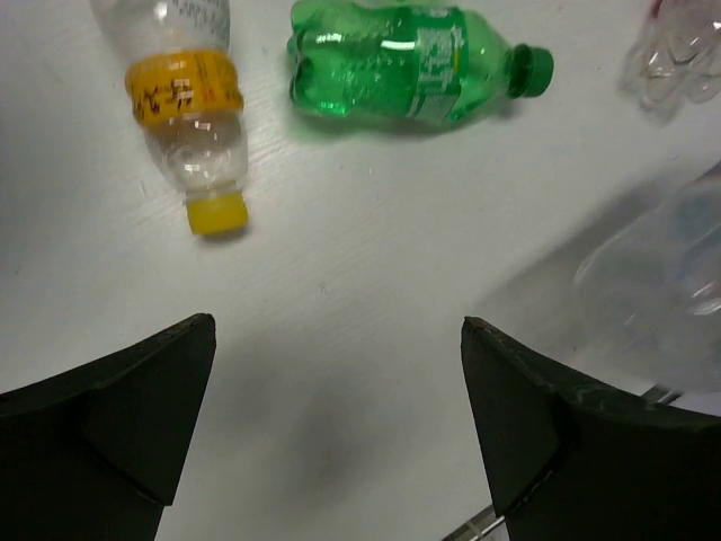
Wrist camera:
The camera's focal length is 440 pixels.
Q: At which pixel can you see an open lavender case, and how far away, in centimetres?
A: Not in view.
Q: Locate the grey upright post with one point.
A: No grey upright post visible.
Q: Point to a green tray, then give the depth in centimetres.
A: Not found.
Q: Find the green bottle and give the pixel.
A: [411, 62]
